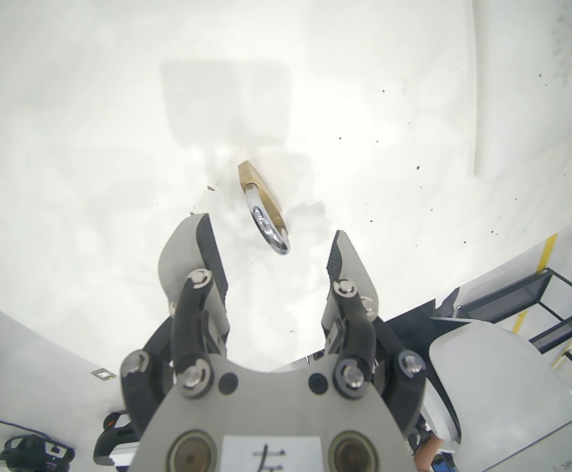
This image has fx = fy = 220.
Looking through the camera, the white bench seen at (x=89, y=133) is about 114 mm away.
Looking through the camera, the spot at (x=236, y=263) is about 184 mm away.
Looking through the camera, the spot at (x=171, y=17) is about 94 mm away.
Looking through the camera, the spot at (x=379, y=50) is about 116 mm away.
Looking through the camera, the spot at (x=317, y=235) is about 183 mm away.
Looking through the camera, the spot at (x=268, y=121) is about 128 mm away.
